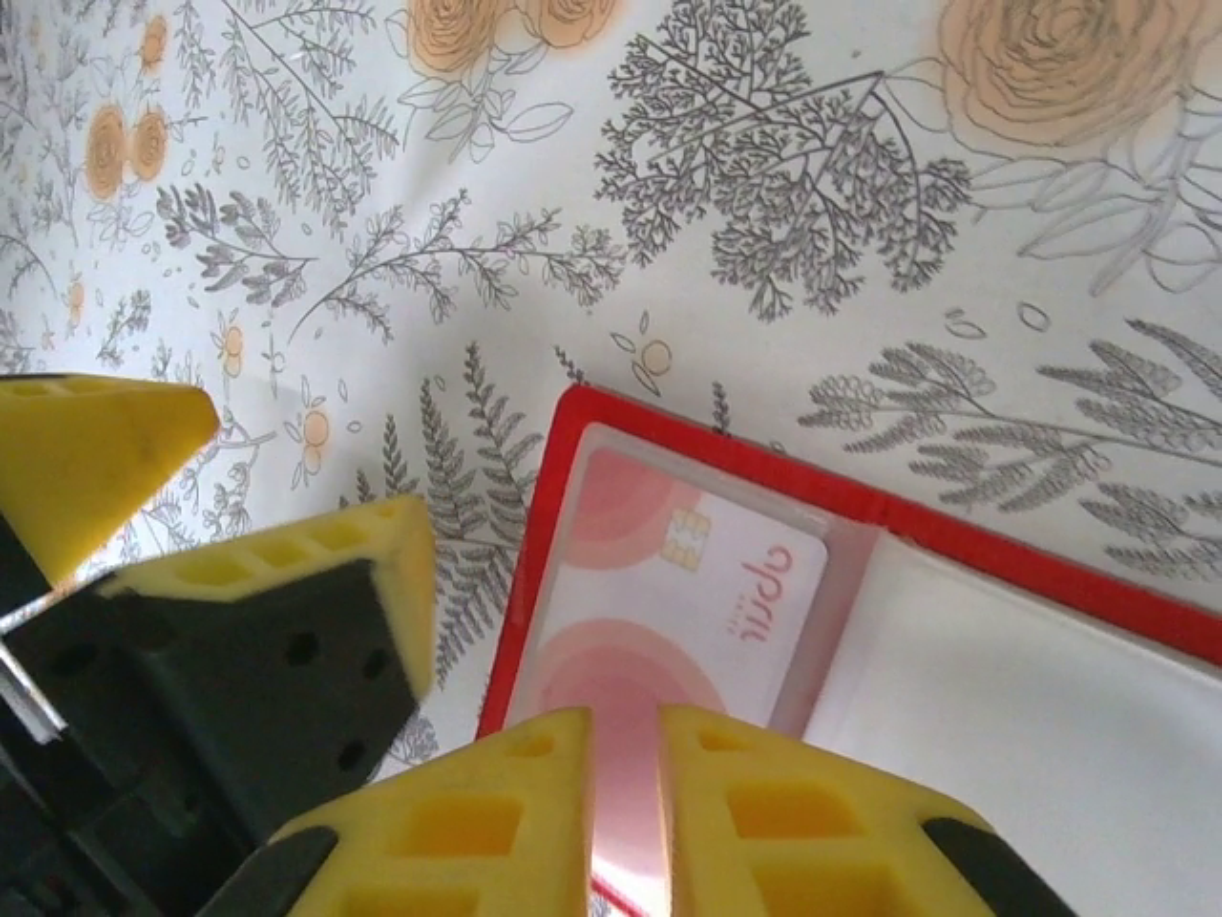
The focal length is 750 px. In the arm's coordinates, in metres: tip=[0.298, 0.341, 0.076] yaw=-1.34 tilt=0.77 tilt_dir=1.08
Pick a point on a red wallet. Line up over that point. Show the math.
Red wallet: at (993, 707)
Going straight down, the gripper lands at: (792, 658)
Gap right in the picture: about 0.031 m
Gap up in the picture: about -0.006 m
Picture right, in the arm's axes = (cos(yaw), sin(yaw)) = (cos(-1.34), sin(-1.34)) = (0.229, -0.973)
Picture up, in the arm's axes = (-sin(yaw), cos(yaw)) = (0.973, 0.229)
Move = gap right * picture right + gap up * picture up = 0.031 * (0.229, -0.973) + (-0.006) * (0.973, 0.229) = (0.001, -0.032) m
Target = tip + move = (0.298, 0.341) + (0.001, -0.032) = (0.299, 0.309) m
Length of the move = sqrt(0.001^2 + (-0.032)^2) = 0.032 m
Lined up before moving (within 0.02 m)? 0.032 >= 0.02, so no
